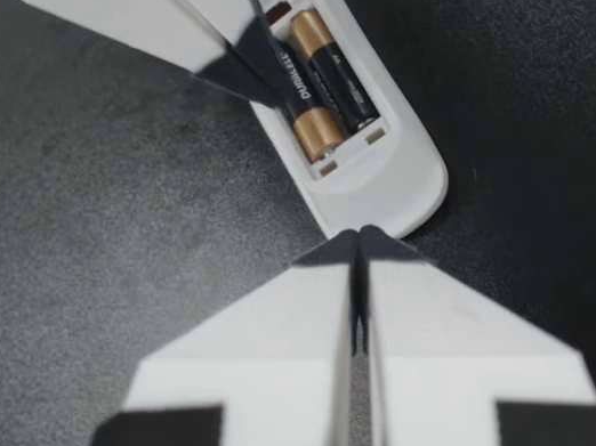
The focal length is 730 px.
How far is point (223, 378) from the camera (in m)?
0.067
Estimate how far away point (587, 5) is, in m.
0.249
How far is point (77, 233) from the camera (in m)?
0.316
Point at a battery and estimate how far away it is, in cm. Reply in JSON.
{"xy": [316, 43], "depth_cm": 25.7}
